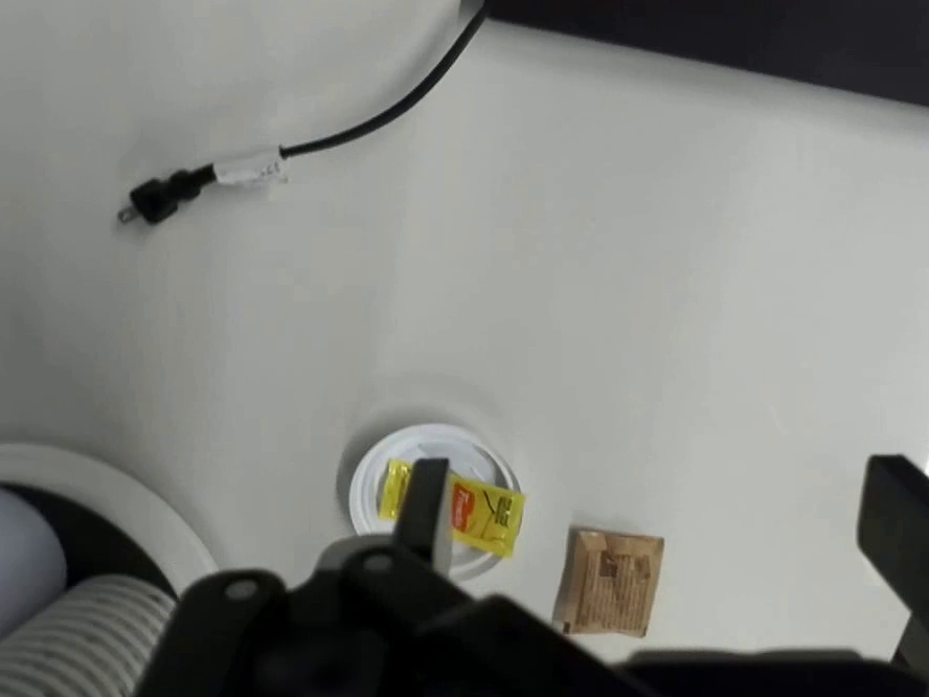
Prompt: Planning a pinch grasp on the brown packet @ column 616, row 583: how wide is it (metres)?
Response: 0.05 metres

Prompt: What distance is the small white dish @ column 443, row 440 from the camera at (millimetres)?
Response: 397 millimetres

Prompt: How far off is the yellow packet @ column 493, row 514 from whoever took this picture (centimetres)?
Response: 40 centimetres

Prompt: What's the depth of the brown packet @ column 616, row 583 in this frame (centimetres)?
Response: 41 centimetres

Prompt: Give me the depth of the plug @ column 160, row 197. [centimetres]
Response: 38 centimetres

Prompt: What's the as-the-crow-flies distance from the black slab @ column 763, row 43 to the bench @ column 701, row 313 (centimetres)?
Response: 12 centimetres

